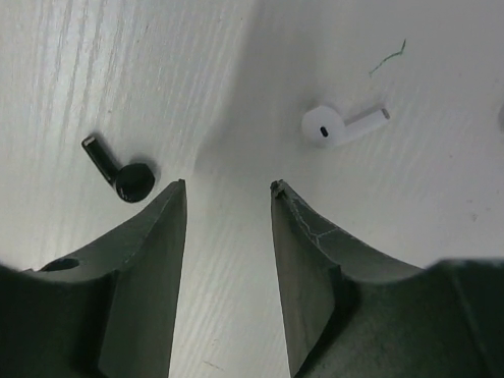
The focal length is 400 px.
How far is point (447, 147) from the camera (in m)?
0.159
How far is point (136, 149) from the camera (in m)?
0.160
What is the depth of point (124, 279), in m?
0.065
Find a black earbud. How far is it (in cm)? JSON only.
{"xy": [120, 171], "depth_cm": 16.0}
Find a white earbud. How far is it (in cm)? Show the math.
Location: (342, 123)
Edges: (301, 125), (382, 125)
Span in the image = 382 − 301 = 81 px
True span ≈ 3.1 cm
Distance from the camera = focal length × true span / span in the image = 400 × 3.1 / 81 = 15.3 cm
